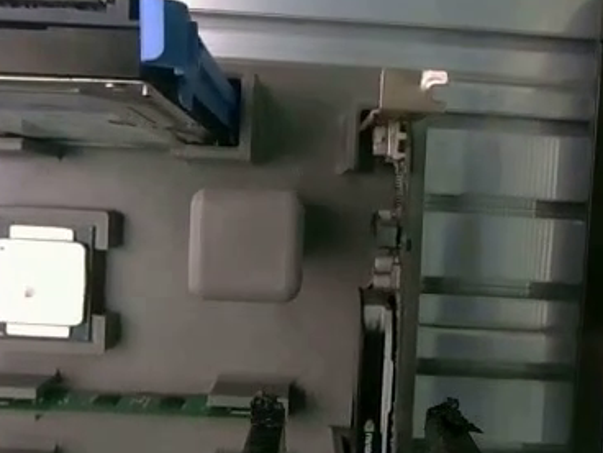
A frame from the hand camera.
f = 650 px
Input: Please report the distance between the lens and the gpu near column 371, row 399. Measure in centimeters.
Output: 23.2 centimeters
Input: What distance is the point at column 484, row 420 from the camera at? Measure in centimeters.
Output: 31.2 centimeters
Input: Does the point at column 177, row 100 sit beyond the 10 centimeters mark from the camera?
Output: yep
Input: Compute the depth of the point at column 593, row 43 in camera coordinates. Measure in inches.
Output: 11.9 inches
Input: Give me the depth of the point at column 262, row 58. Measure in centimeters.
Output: 31.1 centimeters
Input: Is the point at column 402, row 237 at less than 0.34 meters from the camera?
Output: yep
